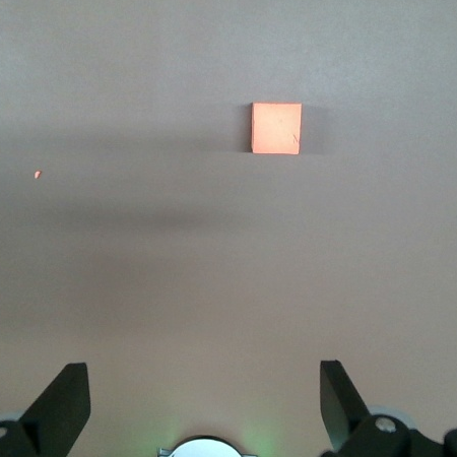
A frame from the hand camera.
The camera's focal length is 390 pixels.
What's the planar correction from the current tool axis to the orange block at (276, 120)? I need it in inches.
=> right by 3, up by 6
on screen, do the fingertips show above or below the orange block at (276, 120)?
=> below
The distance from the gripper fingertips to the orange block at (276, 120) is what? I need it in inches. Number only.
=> 15
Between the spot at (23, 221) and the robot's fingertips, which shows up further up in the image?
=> the spot at (23, 221)
